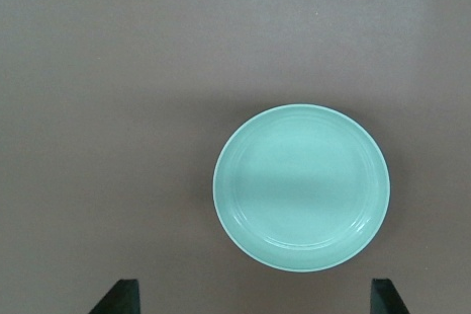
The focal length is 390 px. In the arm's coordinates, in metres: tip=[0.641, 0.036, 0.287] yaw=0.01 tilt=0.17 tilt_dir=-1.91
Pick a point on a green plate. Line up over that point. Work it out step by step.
Green plate: at (301, 182)
Spot straight below the gripper: (286, 132)
Error right in the image ≈ 0.016 m
Error up in the image ≈ -0.061 m
Image right, in the arm's axes = (cos(yaw), sin(yaw)) = (cos(0.01), sin(0.01)) = (1.000, 0.010)
Image up, in the arm's axes = (-sin(yaw), cos(yaw)) = (-0.010, 1.000)
Move = error right · image right + error up · image up = 0.016 · (1.000, 0.010) + (-0.061) · (-0.010, 1.000) = (0.017, -0.061) m
Target = tip + move = (0.641, 0.036) + (0.017, -0.061) = (0.658, -0.025) m
Distance to move = √(0.017² + (-0.061)²) = 0.063 m
Lined up already (within 0.02 m)? 0.063 ≥ 0.02, so no
